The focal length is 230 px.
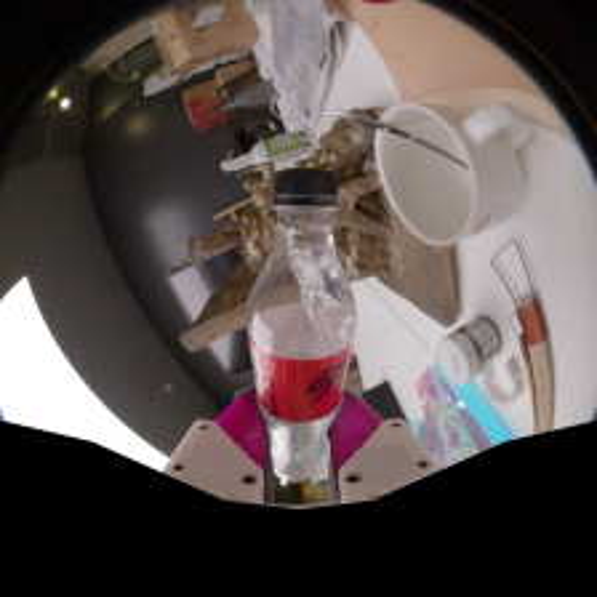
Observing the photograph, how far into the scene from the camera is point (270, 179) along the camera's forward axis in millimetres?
333

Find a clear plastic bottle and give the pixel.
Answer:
(299, 334)

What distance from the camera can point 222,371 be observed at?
2.744 metres

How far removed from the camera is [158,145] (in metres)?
1.545

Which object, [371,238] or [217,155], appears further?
[217,155]

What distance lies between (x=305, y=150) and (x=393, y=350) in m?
0.539

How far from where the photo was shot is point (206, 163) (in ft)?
5.765

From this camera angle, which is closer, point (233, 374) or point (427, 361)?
point (427, 361)

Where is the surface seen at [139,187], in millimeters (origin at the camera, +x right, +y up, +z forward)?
(-1586, 1083, 1693)

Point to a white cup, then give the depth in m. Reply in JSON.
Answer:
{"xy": [459, 177], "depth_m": 0.122}

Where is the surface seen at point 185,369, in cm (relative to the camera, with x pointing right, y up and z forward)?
(-147.7, -92.6, 264.0)

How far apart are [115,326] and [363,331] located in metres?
2.214

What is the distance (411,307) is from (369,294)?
0.757 feet

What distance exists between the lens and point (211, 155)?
1.731 metres

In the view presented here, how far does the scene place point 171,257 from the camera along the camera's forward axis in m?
2.069

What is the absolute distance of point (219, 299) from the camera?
1.403 feet

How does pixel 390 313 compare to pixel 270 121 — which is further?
pixel 270 121

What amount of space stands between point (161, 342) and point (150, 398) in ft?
2.505

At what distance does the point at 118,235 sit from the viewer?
6.026 ft
